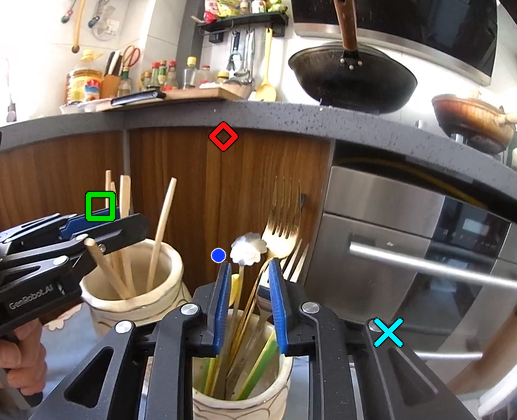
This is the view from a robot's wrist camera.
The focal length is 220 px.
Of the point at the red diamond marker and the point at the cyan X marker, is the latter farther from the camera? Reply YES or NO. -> NO.
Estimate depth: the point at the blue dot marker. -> About 45.2 cm.
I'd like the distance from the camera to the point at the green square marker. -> About 43.0 cm.
